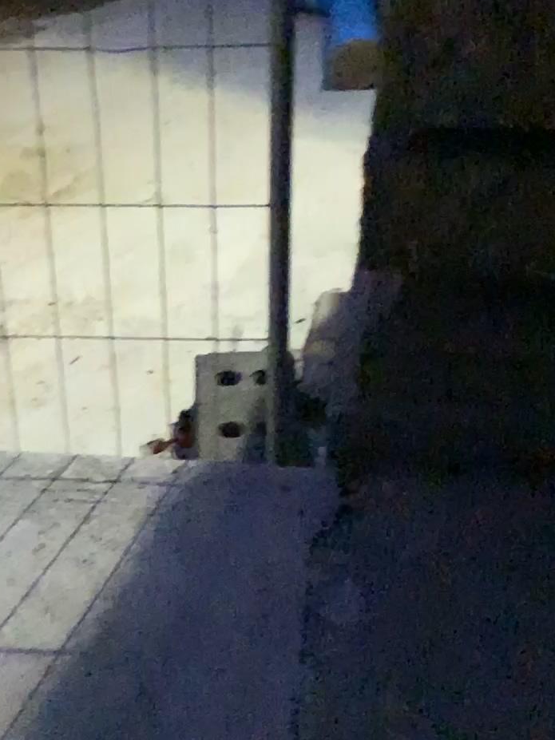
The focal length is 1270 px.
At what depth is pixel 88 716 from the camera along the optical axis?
186 centimetres

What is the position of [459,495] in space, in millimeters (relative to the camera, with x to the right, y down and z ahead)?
(322, 222, 2317)

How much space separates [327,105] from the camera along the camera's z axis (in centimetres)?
445

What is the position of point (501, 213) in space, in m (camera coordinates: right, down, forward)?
(0.37, -0.26, 2.16)

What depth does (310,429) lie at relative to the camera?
266 cm

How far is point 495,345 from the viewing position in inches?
90.8

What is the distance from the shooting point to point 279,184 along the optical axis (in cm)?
253

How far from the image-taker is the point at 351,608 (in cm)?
206

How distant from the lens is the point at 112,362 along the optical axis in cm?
305

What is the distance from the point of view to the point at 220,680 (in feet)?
6.30

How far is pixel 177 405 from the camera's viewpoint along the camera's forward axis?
9.83 feet

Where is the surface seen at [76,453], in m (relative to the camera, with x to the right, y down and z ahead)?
(-0.45, 0.19, 2.86)
